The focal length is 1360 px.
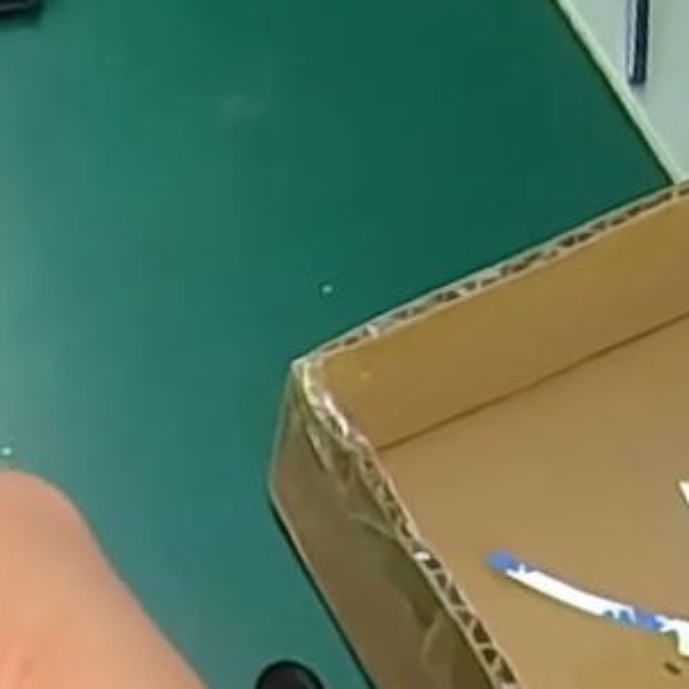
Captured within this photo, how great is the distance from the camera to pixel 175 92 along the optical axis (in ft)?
1.009

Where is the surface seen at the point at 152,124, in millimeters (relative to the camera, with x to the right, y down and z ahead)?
(-43, -49, 304)

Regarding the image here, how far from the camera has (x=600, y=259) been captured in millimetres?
241

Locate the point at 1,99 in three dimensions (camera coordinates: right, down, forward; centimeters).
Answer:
(-7.7, -5.5, 30.4)

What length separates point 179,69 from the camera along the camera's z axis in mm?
311

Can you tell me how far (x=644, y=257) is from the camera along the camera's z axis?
0.818ft

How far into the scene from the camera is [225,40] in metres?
0.317

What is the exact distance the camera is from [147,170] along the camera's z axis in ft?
0.981

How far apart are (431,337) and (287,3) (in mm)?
126

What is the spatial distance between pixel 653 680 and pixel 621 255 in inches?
3.01

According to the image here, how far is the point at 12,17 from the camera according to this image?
31.5cm

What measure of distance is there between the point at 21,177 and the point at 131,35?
4.4 centimetres

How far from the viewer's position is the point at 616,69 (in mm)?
329

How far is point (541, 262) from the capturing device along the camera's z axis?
0.233 m

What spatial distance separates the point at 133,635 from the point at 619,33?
255 mm

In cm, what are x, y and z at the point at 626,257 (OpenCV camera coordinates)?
(4.9, -1.5, 24.5)
